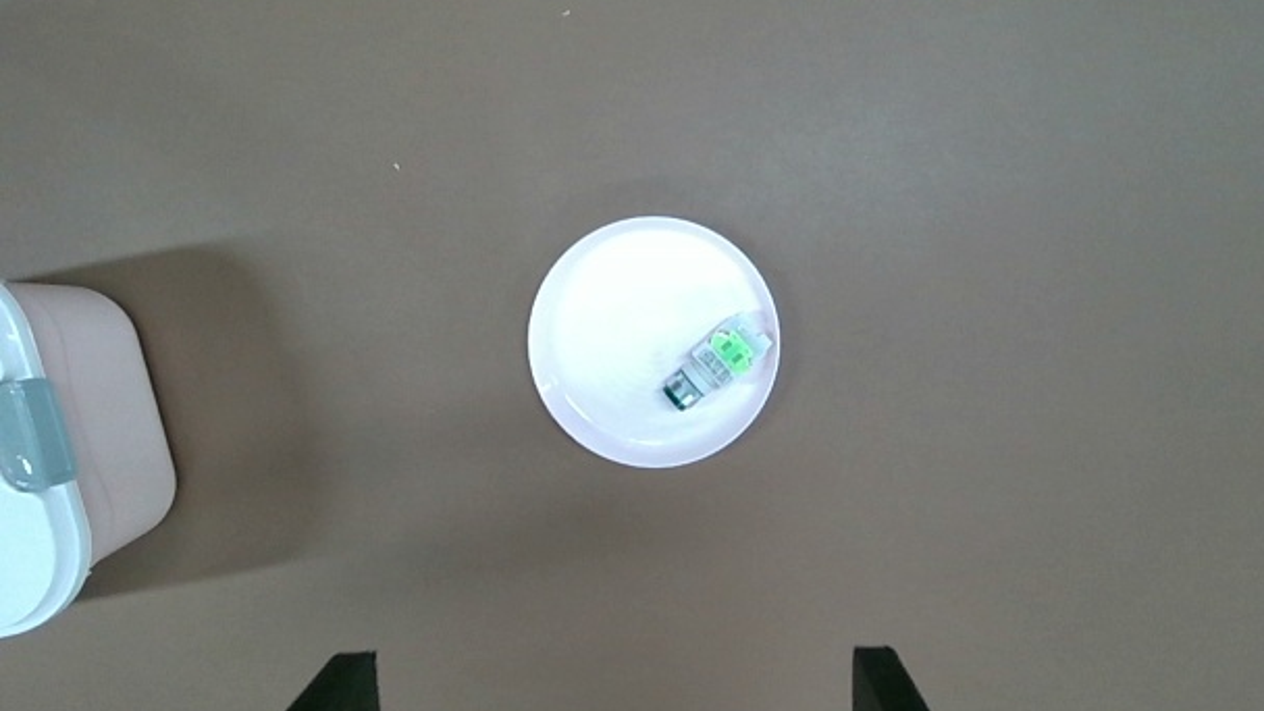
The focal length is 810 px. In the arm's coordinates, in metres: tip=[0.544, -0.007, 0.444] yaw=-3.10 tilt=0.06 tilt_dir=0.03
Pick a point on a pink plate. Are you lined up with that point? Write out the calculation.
Pink plate: at (612, 358)
Going straight down, the gripper lands at: (685, 385)
Gap right in the picture ≈ -0.055 m
Gap up in the picture ≈ 0.019 m
Picture right, in the arm's axes = (cos(yaw), sin(yaw)) = (cos(-3.10), sin(-3.10)) = (-0.999, -0.042)
Picture up, in the arm's axes = (-sin(yaw), cos(yaw)) = (0.042, -0.999)
Move = gap right × picture right + gap up × picture up = -0.055 × (-0.999, -0.042) + 0.019 × (0.042, -0.999) = (0.056, -0.017) m
New position = tip + move = (0.544, -0.007) + (0.056, -0.017) = (0.600, -0.024) m
Length of the move = √(0.056² + (-0.017)²) = 0.059 m
Lined up (within 0.02 m)? 0.059 ≥ 0.02, so no
